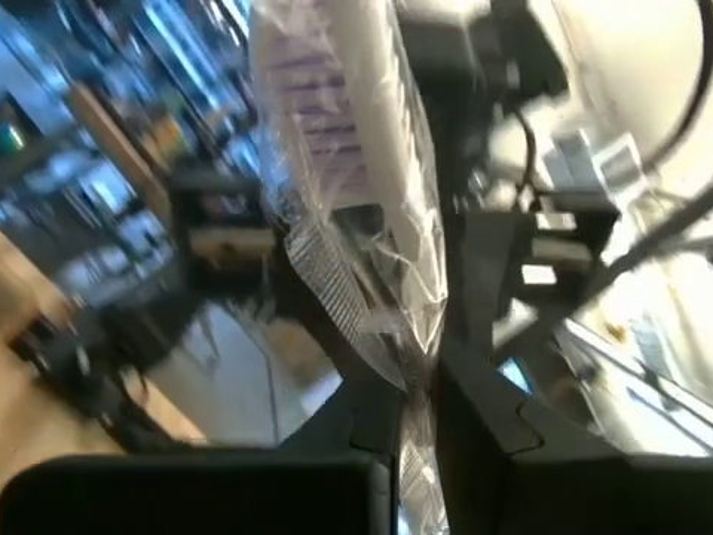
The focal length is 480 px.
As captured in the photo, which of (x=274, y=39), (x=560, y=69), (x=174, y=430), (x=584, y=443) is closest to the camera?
(x=584, y=443)

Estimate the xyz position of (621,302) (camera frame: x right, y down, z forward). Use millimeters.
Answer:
(1887, 249, 3331)

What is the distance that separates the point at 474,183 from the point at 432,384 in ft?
0.45

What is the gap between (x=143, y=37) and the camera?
11.837ft

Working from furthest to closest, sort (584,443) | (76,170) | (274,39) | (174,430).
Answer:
1. (76,170)
2. (174,430)
3. (274,39)
4. (584,443)

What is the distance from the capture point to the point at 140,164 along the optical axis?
1.74 meters

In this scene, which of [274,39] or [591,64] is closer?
[274,39]

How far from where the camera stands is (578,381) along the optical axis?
5.05 metres

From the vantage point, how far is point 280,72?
94 mm

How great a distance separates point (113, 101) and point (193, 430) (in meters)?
1.56

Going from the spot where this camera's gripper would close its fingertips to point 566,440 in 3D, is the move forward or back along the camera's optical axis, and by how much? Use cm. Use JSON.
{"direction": "back", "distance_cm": 4.9}

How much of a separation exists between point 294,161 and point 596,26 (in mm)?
3194

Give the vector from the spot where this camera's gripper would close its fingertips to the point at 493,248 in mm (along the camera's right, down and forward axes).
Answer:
(39, -27, 76)

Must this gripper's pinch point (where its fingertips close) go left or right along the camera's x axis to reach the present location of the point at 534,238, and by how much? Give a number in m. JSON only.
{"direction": "right", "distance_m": 0.063}

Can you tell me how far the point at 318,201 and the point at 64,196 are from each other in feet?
9.48

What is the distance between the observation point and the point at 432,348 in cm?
9.3

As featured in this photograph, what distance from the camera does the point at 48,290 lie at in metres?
0.74

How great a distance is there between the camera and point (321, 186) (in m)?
0.10

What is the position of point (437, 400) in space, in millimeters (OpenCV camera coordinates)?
(15, 24, 86)

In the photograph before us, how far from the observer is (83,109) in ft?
5.42

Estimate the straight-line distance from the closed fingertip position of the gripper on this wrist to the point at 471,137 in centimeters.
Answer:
12.2

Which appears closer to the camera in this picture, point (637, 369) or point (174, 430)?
point (174, 430)

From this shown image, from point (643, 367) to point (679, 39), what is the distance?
1892mm

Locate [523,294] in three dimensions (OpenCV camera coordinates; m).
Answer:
(0.079, 0.013, 0.223)

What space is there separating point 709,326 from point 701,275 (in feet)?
1.36

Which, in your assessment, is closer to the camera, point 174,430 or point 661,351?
point 174,430

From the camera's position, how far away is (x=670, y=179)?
2.85 metres
